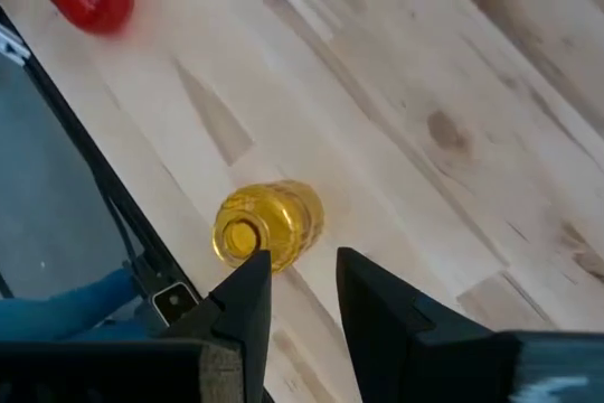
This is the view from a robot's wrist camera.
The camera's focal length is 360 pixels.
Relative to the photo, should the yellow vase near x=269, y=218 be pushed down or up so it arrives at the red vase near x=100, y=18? up
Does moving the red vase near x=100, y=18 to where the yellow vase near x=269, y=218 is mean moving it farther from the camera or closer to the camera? closer
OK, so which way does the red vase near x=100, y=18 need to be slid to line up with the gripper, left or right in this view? right
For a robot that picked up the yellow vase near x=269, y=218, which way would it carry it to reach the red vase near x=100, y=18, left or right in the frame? left
